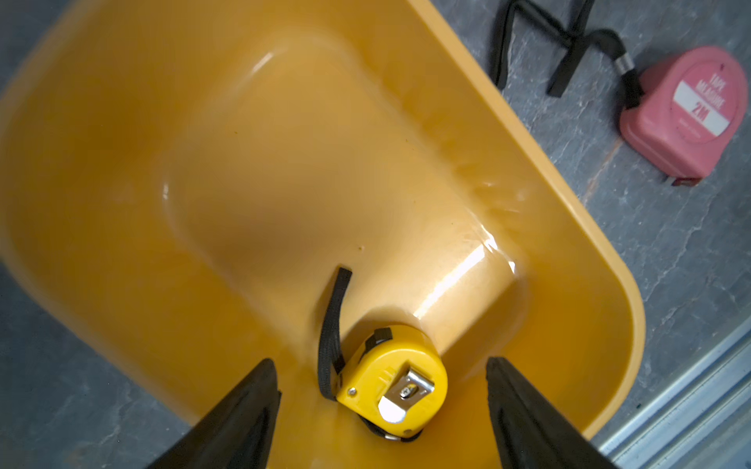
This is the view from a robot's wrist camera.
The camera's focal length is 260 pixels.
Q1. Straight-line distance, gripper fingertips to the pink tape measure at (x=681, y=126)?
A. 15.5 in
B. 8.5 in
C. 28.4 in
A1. B

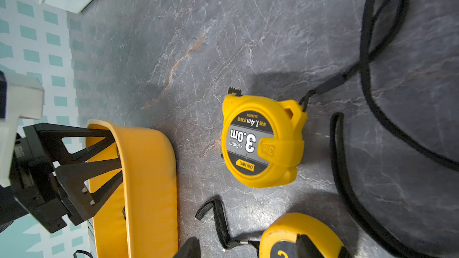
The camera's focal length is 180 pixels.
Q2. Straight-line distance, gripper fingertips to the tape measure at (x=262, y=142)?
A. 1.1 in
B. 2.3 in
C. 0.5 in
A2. B

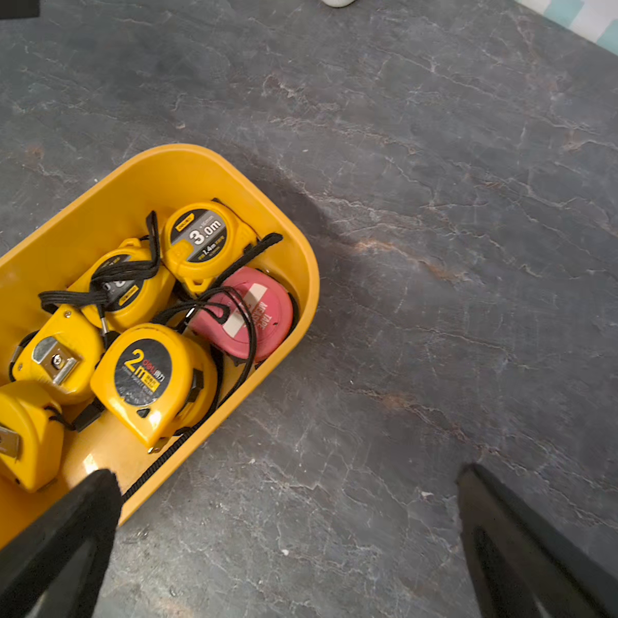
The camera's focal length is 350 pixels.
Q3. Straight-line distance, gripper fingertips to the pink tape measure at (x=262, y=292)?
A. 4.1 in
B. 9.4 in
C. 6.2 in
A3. C

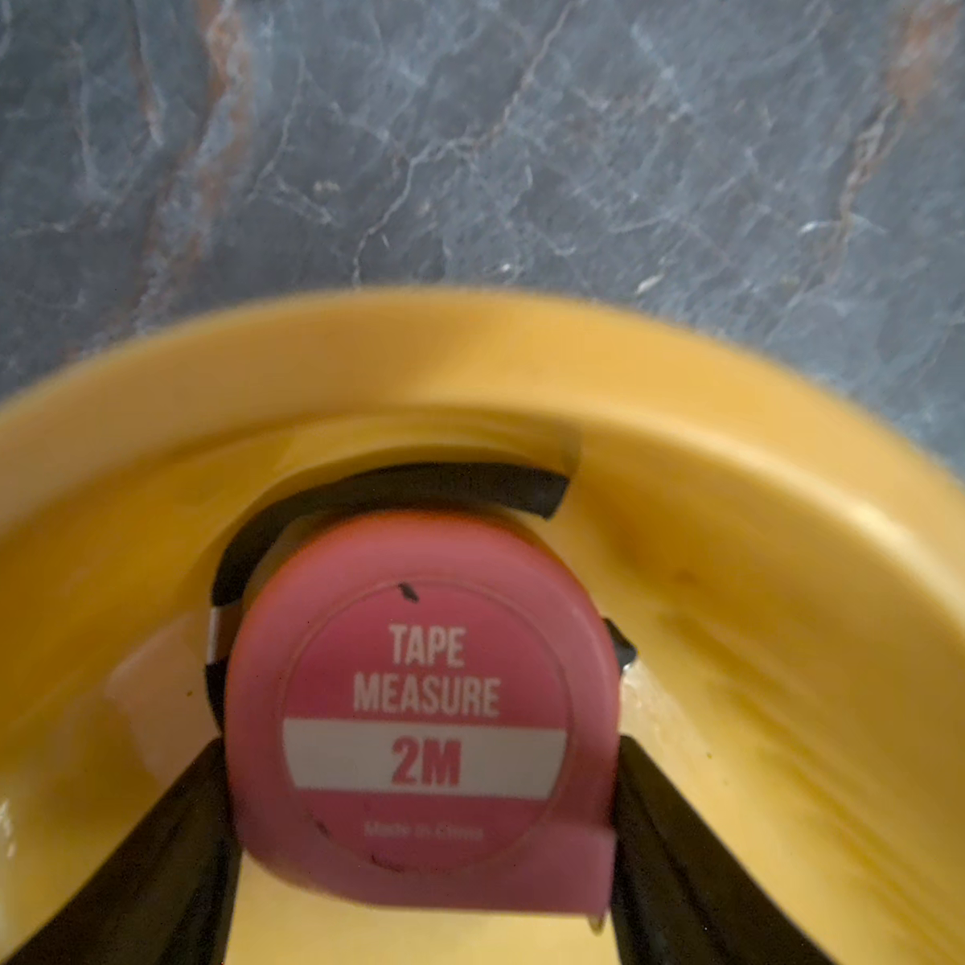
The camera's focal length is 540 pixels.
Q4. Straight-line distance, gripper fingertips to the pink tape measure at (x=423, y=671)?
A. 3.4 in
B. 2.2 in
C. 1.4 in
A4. C

